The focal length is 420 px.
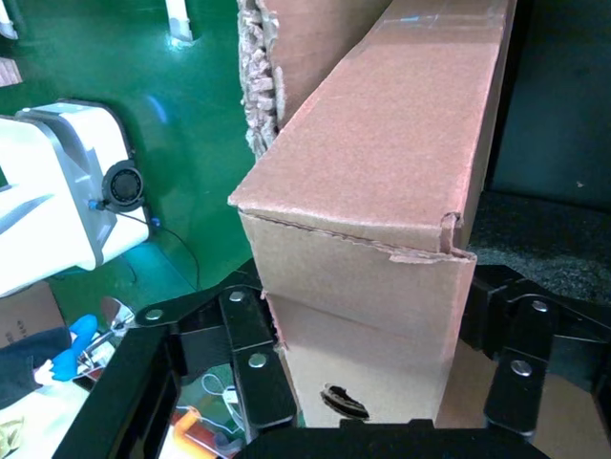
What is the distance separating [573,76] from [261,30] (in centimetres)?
25.2

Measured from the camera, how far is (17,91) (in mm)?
2044

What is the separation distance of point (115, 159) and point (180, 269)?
2.118ft

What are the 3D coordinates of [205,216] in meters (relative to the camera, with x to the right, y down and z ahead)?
(-0.409, -0.053, 1.765)

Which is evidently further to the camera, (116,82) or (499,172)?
(116,82)

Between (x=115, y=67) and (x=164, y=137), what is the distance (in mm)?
291

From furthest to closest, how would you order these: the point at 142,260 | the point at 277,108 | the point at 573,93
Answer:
the point at 142,260, the point at 573,93, the point at 277,108

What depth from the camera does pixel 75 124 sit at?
1.54 m

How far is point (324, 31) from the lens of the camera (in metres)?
0.17

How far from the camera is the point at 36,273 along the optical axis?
1.59m

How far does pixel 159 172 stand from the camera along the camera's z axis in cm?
177.6

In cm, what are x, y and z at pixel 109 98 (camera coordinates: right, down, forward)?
(-76.6, -51.2, 169.8)

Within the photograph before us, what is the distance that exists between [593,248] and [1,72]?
2.37 meters

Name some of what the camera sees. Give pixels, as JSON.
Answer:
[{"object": "small box", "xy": [384, 191]}]

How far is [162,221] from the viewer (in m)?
1.96

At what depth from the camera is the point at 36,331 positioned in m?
2.86

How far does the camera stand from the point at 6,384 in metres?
1.69

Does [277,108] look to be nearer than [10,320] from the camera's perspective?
Yes
